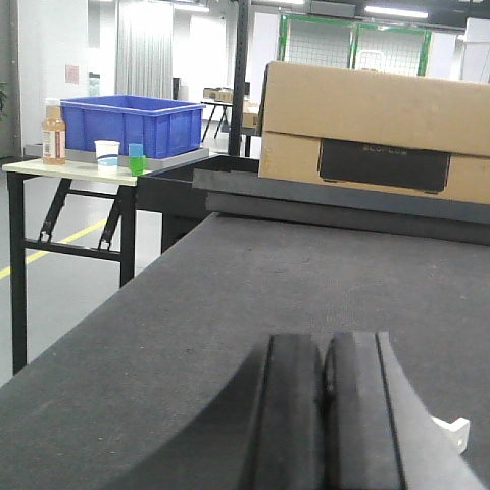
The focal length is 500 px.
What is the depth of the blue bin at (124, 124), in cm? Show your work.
True size ≈ 46.6 cm
Edges: (64, 118), (201, 133)
Size in pixels = √((201 - 64)² + (133 - 118)²) = 138 px
Distance = focal length × true size / size in pixels = 500 × 46.6 / 138 = 168.8 cm
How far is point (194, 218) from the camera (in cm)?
119.6
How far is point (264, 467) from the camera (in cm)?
7.4
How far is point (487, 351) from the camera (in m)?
0.538
